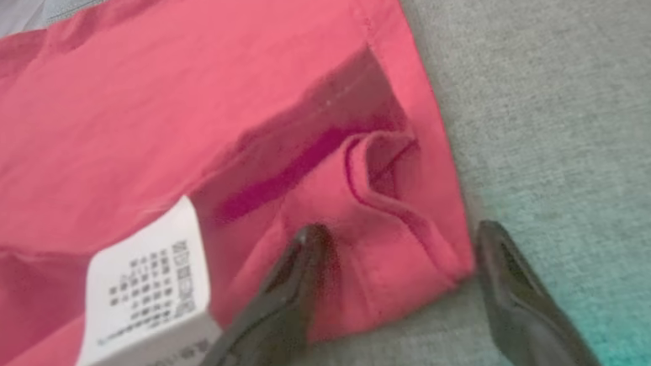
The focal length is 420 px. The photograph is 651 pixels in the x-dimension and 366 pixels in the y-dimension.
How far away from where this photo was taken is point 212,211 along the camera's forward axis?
105mm

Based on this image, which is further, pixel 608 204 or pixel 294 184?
pixel 294 184

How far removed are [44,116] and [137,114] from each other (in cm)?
6.4

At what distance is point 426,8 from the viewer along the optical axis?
15.2 centimetres

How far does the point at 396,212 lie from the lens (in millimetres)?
95

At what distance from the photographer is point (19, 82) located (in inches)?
10.18

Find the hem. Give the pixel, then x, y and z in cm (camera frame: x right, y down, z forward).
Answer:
[394,34], at (2.4, -5.1, 14.2)

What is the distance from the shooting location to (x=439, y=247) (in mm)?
91

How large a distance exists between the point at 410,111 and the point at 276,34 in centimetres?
8.7

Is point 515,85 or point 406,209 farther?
point 515,85

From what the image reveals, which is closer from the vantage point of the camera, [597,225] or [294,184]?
[597,225]

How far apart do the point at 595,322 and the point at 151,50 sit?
218 mm

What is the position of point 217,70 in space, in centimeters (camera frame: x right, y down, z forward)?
(-4.3, -4.6, 18.1)

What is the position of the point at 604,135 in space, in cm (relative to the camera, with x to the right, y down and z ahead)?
(7.0, -1.2, 9.5)

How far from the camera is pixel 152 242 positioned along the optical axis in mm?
98

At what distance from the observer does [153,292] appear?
0.284 ft

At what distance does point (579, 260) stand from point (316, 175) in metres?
0.063

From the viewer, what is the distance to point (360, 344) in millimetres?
93
